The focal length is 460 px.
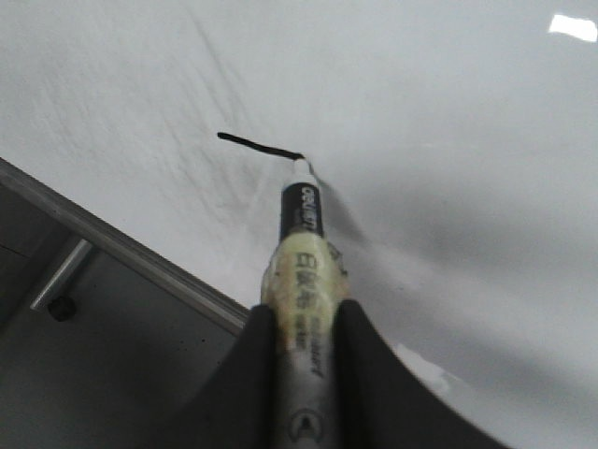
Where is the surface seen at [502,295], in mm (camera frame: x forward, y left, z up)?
(161, -70, -28)

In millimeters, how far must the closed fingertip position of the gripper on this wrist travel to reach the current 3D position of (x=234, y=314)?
136

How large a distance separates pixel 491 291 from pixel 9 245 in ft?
4.31

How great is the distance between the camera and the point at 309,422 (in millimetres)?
90

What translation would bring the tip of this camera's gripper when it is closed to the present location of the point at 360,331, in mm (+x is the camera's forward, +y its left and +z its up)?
(-21, -11, 7)

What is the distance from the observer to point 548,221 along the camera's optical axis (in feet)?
0.47

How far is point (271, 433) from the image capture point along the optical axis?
9.4 cm

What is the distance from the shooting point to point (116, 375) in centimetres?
116.2

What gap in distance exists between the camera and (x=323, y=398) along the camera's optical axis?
9.4 cm

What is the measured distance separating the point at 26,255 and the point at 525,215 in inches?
53.99

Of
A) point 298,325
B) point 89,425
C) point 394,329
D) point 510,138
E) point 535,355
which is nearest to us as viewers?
point 298,325

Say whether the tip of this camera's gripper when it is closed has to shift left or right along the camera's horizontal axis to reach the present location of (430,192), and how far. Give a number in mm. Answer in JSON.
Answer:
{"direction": "right", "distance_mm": 43}

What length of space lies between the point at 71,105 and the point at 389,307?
196mm

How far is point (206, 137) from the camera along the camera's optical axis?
0.676 ft

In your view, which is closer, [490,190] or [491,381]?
[490,190]

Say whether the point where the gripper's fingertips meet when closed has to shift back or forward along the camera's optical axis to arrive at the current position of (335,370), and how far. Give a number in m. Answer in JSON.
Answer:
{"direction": "back", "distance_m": 0.017}

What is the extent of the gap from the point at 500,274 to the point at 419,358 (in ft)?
0.18

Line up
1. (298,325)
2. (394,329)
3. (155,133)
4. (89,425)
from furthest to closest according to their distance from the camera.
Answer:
(89,425)
(155,133)
(394,329)
(298,325)

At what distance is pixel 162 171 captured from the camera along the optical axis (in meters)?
0.23

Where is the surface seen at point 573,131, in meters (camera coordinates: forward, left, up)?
(0.128, -0.075, 0.023)

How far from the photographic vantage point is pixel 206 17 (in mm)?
179

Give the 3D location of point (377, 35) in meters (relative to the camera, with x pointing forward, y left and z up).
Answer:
(0.146, -0.024, 0.057)

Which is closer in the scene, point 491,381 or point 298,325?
point 298,325

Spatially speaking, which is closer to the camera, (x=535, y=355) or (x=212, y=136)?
(x=535, y=355)

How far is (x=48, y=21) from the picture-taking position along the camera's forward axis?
22.8cm

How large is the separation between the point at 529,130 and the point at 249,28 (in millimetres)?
103

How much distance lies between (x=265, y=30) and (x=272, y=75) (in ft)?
0.05
